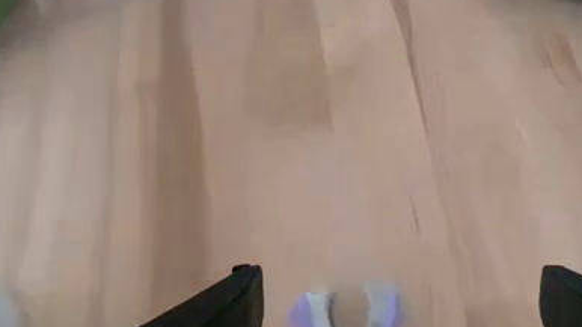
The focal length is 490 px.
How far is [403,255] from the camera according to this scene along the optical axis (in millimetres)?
219

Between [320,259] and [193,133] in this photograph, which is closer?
[320,259]

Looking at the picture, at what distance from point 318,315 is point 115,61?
191mm

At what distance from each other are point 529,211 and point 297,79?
0.142 meters

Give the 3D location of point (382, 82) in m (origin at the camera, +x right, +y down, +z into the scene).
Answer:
(0.051, -0.045, 0.269)

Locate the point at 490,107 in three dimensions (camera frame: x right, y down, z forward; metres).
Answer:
(0.107, -0.030, 0.252)

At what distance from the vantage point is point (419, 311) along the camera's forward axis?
0.673 ft

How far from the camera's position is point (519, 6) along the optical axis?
0.283 m

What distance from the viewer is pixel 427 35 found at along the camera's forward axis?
0.922 feet

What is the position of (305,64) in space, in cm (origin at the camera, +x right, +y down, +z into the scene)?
(0.9, -5.5, 28.2)

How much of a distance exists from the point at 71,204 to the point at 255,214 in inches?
3.62

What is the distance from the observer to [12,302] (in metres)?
0.232

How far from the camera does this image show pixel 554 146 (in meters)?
0.235

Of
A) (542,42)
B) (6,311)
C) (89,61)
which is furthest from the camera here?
(89,61)

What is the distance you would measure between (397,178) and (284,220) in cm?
5.9

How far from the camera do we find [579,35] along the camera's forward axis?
0.268 m

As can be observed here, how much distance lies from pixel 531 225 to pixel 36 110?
0.872 ft

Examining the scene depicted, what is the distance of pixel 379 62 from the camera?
0.906 ft

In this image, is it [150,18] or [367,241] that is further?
[150,18]

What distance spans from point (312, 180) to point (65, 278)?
4.84 inches

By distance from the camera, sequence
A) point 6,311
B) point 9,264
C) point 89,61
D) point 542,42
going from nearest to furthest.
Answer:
1. point 6,311
2. point 9,264
3. point 542,42
4. point 89,61

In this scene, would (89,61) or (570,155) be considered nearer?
(570,155)

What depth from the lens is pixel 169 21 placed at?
0.310m
